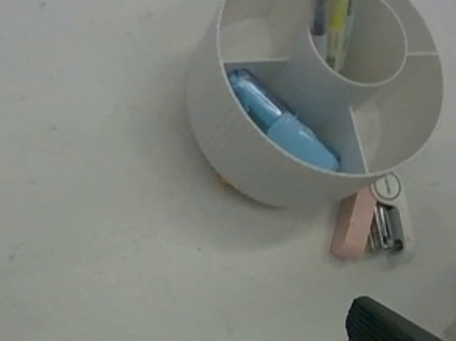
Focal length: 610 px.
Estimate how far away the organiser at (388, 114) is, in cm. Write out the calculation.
Real size ≈ 16.2 cm
Opposite edges: (199, 146), (414, 9)
Apparent size = sqrt((414 - 199)^2 + (146 - 9)^2) = 255 px
Distance from the camera = focal length * real size / apparent size = 610 * 16.2 / 255 = 38.8 cm
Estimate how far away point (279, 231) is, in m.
0.423
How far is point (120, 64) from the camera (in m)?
0.422
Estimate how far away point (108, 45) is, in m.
0.423
